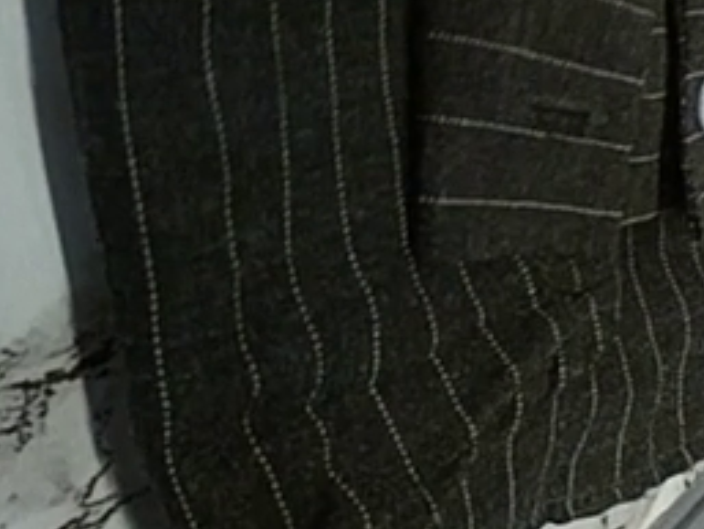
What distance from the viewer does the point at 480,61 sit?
4.91 inches

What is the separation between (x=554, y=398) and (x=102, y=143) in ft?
0.286

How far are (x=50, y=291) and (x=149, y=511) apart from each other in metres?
0.034

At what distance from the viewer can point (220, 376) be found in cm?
10.9

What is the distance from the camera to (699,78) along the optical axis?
154 millimetres

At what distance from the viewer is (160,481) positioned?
0.109m

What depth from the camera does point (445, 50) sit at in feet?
0.399

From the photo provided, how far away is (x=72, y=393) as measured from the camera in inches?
4.14

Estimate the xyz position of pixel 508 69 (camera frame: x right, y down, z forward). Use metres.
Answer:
(0.022, -0.027, 0.128)

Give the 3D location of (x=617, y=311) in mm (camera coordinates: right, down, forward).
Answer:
(47, 9, 160)

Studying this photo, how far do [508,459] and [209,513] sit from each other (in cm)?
5.3

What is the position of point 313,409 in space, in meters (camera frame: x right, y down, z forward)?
(-0.005, 0.019, 0.118)

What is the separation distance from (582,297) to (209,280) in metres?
0.070

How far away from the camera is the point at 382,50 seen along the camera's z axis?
0.386ft

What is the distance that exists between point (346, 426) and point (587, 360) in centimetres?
5.0

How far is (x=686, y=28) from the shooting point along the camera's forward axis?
0.149 metres

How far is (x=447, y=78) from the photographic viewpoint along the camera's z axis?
0.402 ft

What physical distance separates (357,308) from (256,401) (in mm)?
19
